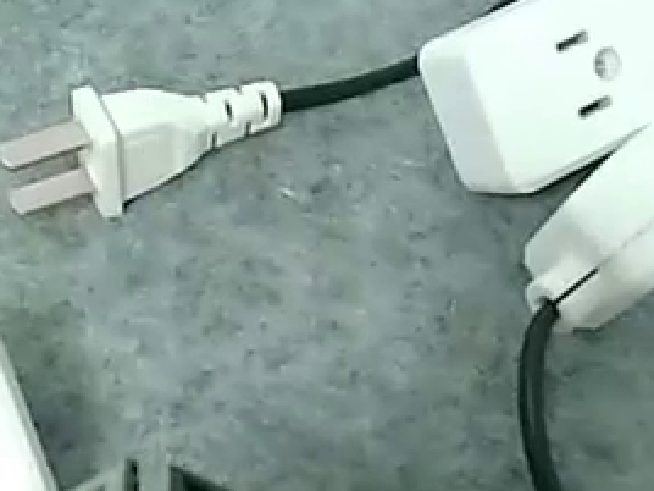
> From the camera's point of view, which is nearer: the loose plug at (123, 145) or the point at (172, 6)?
loose plug at (123, 145)
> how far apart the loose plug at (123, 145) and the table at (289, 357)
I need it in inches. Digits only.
1.9
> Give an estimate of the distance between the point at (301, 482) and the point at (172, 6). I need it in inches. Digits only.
4.3
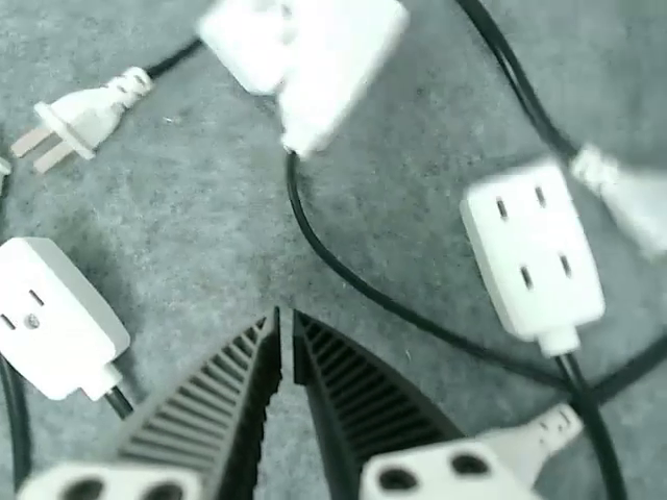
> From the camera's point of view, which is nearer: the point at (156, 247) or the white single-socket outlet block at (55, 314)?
white single-socket outlet block at (55, 314)
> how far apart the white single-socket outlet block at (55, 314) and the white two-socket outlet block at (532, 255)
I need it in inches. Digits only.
5.9
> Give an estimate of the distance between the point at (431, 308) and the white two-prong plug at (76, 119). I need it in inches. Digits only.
5.5
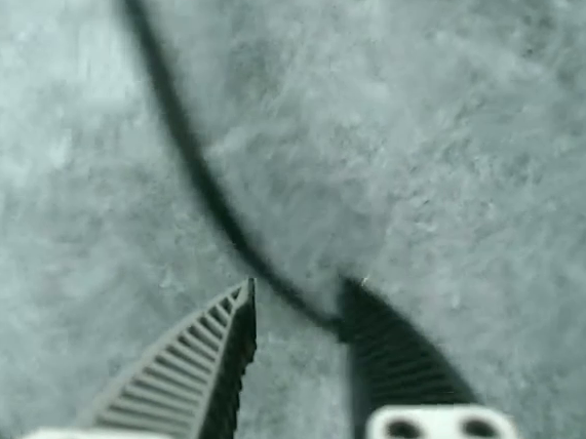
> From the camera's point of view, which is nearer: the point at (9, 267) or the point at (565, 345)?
point at (9, 267)
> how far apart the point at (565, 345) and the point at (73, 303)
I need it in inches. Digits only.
6.3
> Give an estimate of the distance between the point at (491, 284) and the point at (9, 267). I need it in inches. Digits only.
5.8
